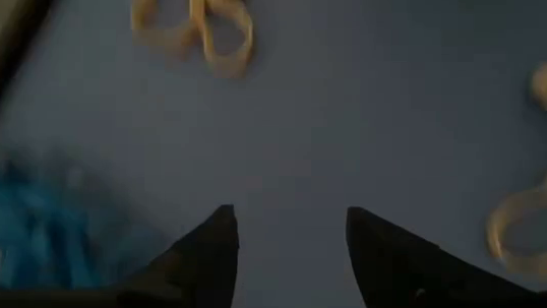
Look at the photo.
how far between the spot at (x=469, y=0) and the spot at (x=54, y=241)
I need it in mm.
383 mm.

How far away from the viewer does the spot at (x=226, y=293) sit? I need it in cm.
8.9 cm.

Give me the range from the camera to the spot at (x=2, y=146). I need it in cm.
33.6 cm.

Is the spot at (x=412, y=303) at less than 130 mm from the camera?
Yes.

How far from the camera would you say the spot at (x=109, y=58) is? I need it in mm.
328 mm.

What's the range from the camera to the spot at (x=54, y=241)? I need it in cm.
25.4 cm.

